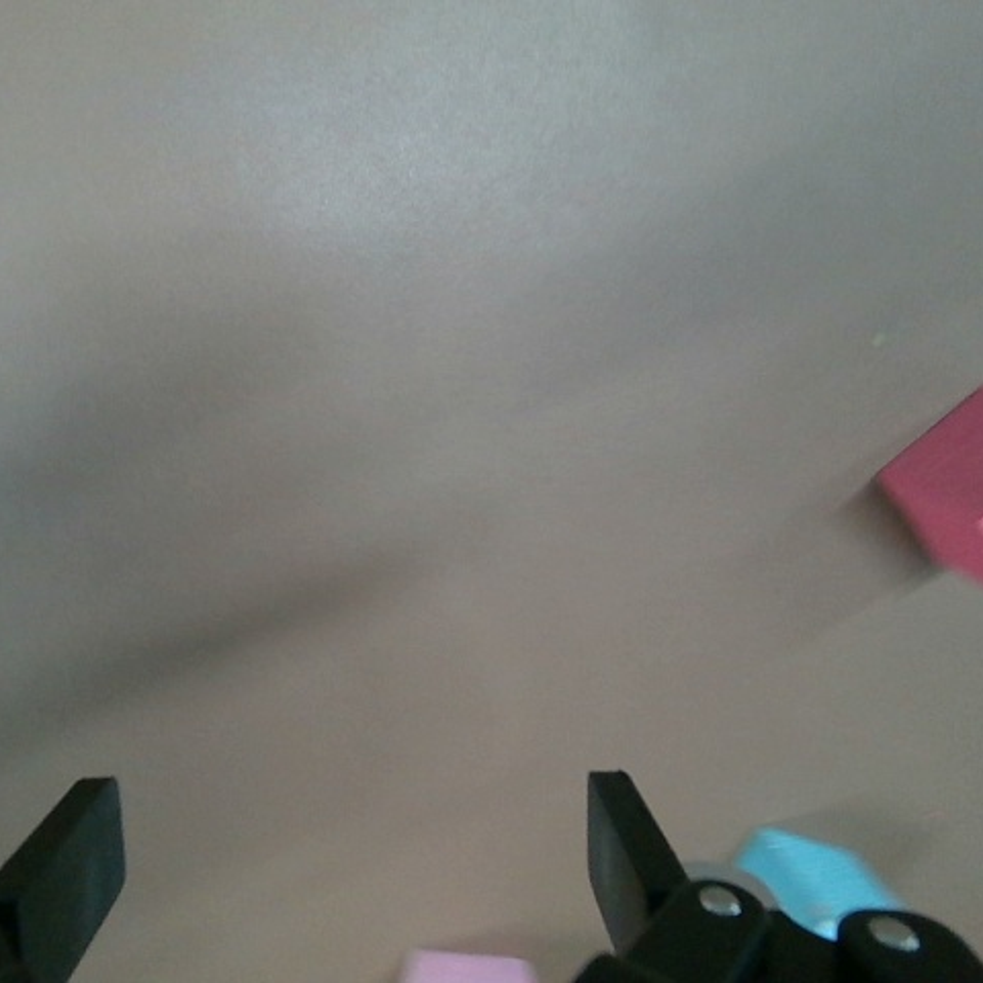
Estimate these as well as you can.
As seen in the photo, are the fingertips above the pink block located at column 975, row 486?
no

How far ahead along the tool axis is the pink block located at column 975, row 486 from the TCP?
14.3 cm

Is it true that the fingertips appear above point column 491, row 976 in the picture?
yes

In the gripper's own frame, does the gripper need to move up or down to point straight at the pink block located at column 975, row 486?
up

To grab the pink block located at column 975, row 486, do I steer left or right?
right

